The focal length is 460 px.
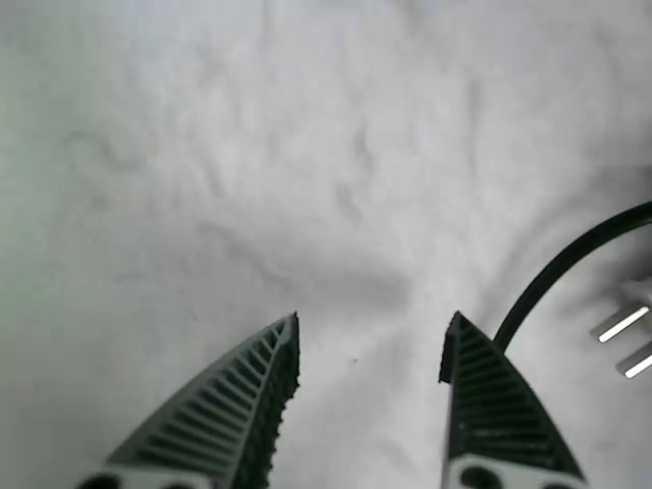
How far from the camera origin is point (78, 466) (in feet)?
0.487

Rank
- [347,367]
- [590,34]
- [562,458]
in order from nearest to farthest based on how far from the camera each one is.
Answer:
[562,458] → [590,34] → [347,367]

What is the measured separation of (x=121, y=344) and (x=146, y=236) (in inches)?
1.36

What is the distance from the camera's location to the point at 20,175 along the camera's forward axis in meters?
0.130

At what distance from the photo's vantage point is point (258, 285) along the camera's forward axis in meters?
0.129

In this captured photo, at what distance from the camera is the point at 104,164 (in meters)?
0.126

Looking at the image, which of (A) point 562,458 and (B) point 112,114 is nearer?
(A) point 562,458

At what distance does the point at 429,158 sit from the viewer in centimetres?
11.7

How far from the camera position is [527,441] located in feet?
0.270

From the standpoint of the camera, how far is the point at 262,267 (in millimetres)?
128

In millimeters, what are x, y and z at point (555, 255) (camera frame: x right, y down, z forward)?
(61, 4, 119)

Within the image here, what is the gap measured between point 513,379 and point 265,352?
2.14 inches

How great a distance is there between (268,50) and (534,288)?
0.298 feet

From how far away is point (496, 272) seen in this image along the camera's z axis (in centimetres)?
12.1

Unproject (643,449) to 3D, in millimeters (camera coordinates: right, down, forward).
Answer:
(92, 59, 129)

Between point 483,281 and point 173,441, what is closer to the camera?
point 173,441

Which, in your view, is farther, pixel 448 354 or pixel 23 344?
pixel 23 344

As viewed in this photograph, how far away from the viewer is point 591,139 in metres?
0.112

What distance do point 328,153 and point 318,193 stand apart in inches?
0.42

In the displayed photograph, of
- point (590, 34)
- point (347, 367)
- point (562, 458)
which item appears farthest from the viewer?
point (347, 367)

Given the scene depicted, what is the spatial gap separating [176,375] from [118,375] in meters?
0.018

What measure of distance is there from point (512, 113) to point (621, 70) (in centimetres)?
2.6

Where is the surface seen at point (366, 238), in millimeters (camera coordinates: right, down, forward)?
(13, 0, 123)
